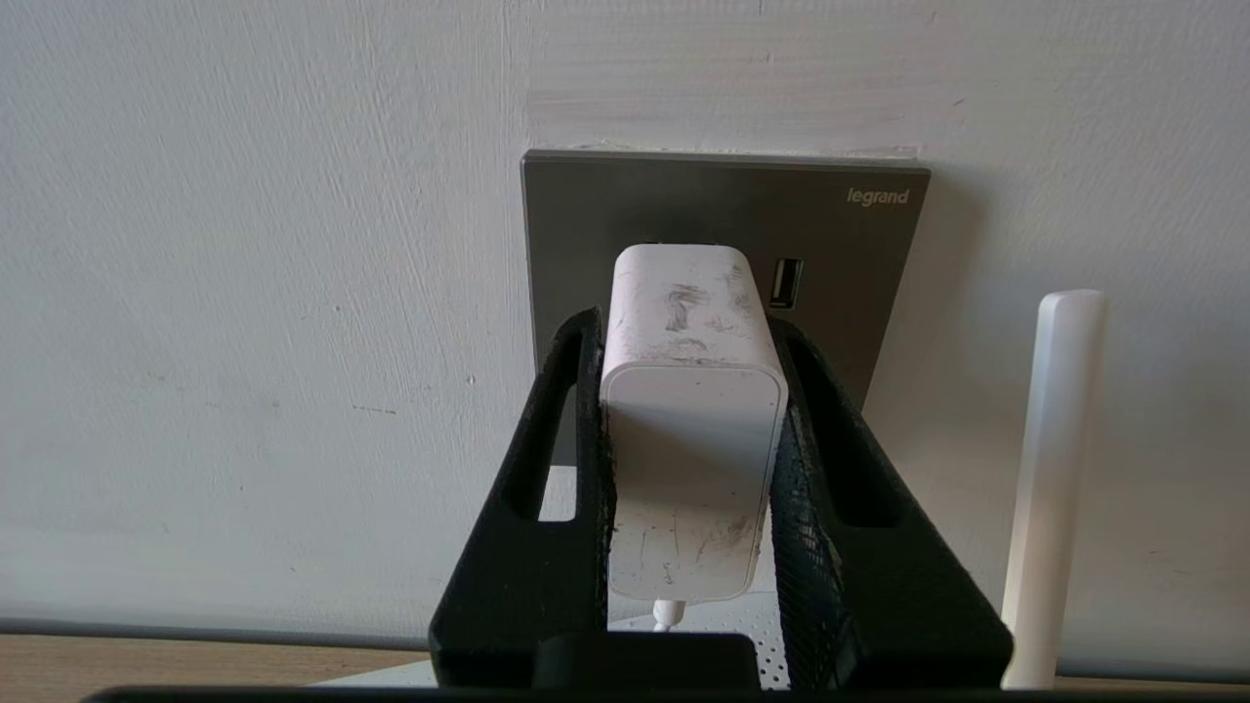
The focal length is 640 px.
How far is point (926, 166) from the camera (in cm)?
14.2
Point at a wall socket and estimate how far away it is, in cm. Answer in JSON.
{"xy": [840, 254], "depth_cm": 14.6}
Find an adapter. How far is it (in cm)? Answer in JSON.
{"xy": [691, 409], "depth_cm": 10.1}
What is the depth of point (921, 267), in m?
0.15
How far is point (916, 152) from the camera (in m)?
0.14
